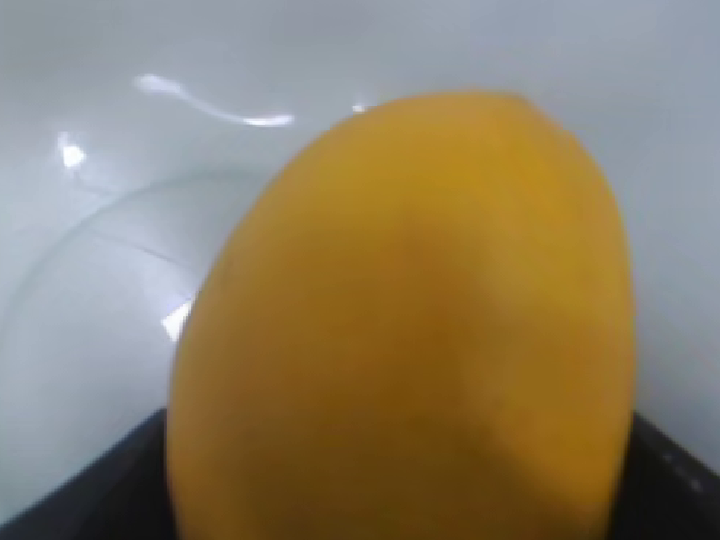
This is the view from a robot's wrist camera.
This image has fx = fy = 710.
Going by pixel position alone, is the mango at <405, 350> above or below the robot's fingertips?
Above.
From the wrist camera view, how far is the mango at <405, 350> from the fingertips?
4.2 cm.
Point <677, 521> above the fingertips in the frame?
No.
